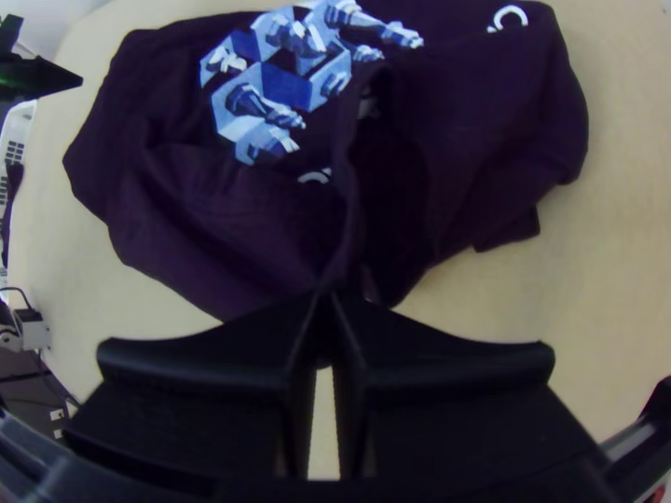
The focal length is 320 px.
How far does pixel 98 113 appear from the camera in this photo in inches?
12.56

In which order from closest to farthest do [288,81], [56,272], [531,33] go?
1. [531,33]
2. [288,81]
3. [56,272]

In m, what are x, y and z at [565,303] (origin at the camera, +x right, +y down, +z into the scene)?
(0.184, 0.048, 0.207)

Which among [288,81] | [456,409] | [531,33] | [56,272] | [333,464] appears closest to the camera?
[456,409]

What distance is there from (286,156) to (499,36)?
0.18 meters

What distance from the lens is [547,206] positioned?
211 millimetres

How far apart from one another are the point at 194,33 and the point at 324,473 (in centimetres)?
48.8

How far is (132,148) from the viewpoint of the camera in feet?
0.92

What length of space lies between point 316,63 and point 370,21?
2.36 inches

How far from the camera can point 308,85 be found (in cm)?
22.9

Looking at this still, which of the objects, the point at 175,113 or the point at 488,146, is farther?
the point at 175,113

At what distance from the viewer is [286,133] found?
0.750ft

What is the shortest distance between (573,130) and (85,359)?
2.105 feet

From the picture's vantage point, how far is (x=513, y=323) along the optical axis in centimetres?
22.0

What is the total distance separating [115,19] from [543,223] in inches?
28.14

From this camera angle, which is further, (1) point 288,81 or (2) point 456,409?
(1) point 288,81

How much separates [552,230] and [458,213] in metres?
0.09

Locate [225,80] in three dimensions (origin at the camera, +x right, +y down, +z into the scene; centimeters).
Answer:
(-9.9, -15.0, 24.3)

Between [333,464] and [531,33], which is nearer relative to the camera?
[531,33]

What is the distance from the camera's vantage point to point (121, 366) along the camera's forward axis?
0.04 m

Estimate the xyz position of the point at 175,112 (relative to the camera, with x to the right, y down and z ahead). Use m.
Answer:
(-0.159, -0.134, 0.267)

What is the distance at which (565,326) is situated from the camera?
0.679ft

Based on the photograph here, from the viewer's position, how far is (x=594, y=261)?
20.0cm
